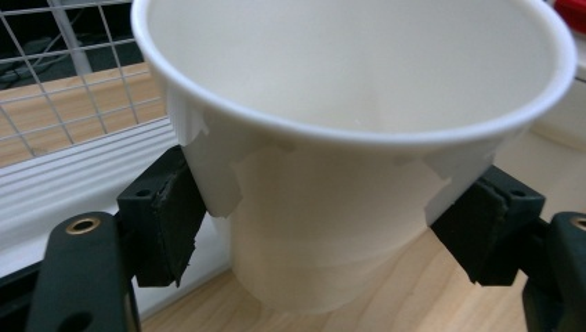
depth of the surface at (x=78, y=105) Approx. 286 millimeters
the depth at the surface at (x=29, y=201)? Approx. 189 millimeters
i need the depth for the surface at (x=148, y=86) Approx. 318 millimeters
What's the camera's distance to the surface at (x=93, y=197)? Approx. 196 millimeters
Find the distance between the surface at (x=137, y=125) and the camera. Approx. 251 millimeters
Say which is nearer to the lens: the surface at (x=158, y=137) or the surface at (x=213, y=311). The surface at (x=213, y=311)
